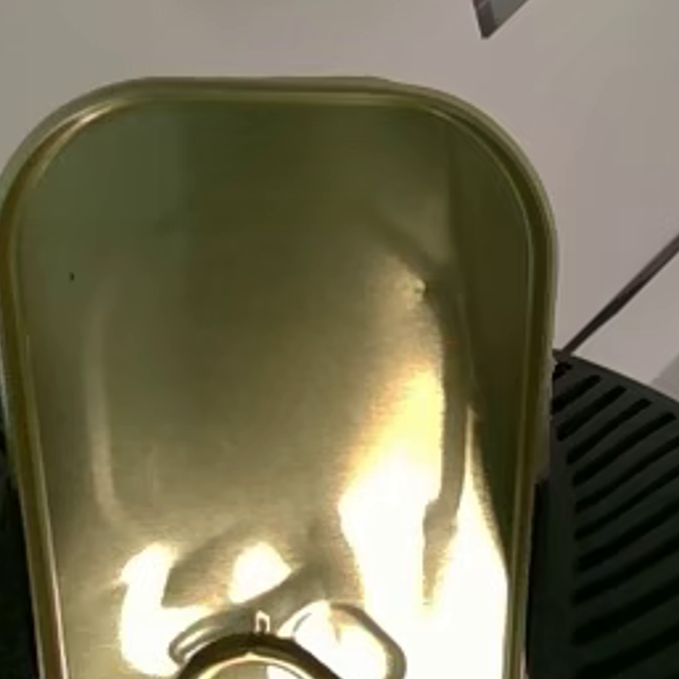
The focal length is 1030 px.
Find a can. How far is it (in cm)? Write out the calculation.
Location: (273, 291)
Edge pixels: (19, 496), (529, 496)
Span in the image = 529 - 19 = 510 px
Real span ≈ 5.3 cm
Distance = focal length * real span / span in the image = 1030 * 5.3 / 510 = 10.7 cm
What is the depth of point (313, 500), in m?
0.108
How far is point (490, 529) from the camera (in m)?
0.109
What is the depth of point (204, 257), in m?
0.101
